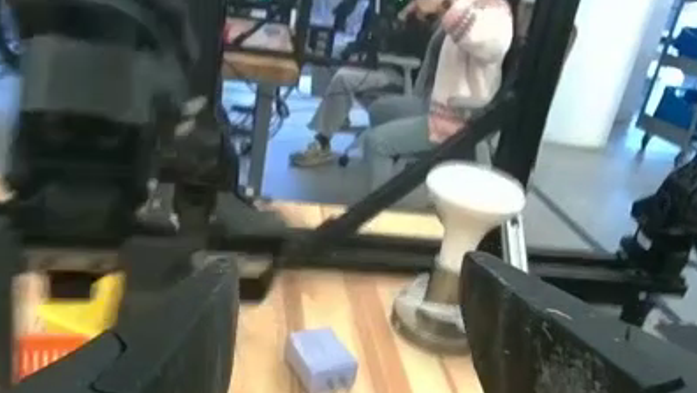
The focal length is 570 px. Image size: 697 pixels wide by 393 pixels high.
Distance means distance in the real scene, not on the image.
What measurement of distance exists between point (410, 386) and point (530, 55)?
0.362 metres

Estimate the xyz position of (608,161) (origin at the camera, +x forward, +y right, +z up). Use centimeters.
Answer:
(428.3, 188.0, 26.0)

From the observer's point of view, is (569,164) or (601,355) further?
(569,164)

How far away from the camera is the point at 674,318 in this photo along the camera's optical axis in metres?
2.506

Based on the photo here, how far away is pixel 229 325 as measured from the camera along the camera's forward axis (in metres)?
0.095

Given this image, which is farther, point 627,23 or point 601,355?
point 627,23

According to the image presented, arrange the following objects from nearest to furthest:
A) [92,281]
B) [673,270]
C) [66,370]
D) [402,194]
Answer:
1. [66,370]
2. [92,281]
3. [402,194]
4. [673,270]

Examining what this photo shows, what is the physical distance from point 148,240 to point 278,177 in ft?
9.255

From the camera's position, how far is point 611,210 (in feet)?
11.122

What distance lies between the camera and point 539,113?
63.6cm

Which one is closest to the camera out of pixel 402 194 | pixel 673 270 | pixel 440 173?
pixel 440 173

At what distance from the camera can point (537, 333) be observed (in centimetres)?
8.1

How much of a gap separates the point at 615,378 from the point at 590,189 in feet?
12.717

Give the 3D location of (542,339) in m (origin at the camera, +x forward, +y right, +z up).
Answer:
(0.080, 0.026, -0.019)

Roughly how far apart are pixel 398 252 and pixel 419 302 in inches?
5.22

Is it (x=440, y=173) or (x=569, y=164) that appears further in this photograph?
(x=569, y=164)

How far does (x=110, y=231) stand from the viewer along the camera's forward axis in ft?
0.750

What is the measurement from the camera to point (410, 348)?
584 millimetres

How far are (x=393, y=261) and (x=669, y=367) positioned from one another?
64.4cm

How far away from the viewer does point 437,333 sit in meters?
0.581

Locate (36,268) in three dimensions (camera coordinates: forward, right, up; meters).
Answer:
(0.226, -0.129, -0.030)

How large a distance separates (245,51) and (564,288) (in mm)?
1410

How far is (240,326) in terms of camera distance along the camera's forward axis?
1.848 feet
